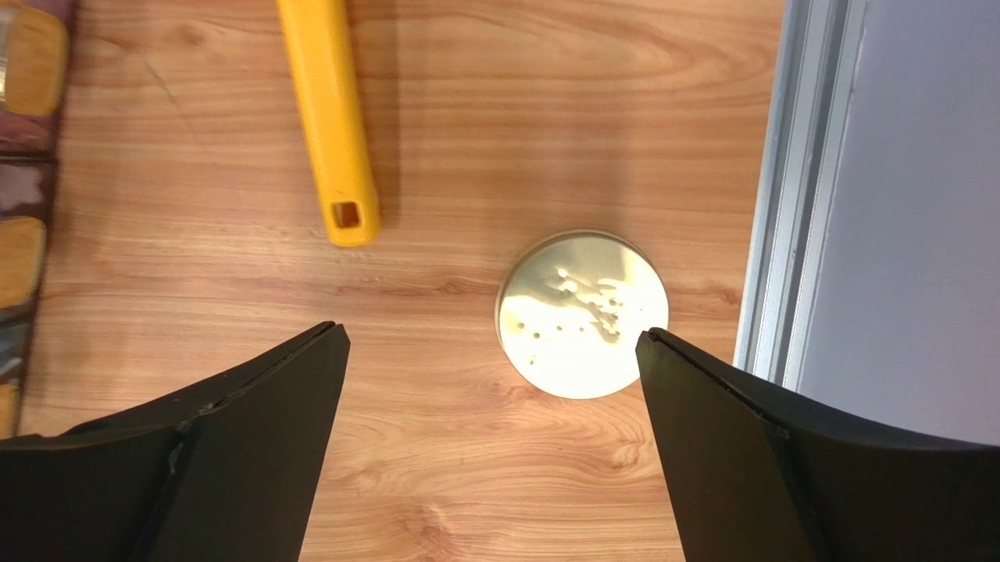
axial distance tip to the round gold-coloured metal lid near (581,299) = 0.064 meters
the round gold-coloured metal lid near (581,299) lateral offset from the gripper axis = right by 0.042 meters
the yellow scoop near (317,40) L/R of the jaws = left
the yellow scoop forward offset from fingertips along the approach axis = 0.105 meters
